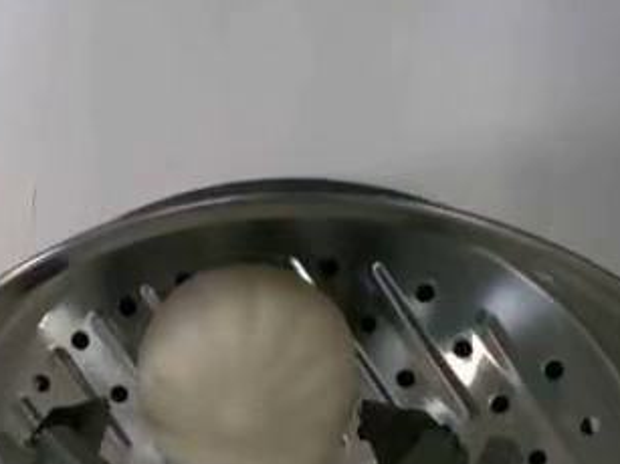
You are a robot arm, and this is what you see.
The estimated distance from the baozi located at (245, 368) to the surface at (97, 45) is 24.5 centimetres.
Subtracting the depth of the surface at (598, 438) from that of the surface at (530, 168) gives 14.0 centimetres.
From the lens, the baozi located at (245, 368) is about 20.2 centimetres away.
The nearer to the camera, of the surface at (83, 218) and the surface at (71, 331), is the surface at (71, 331).
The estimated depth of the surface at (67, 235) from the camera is 37.6 centimetres.
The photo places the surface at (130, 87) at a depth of 37.2 centimetres.
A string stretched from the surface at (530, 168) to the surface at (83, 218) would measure 25.7 centimetres.
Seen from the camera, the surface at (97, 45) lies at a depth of 36.8 centimetres.
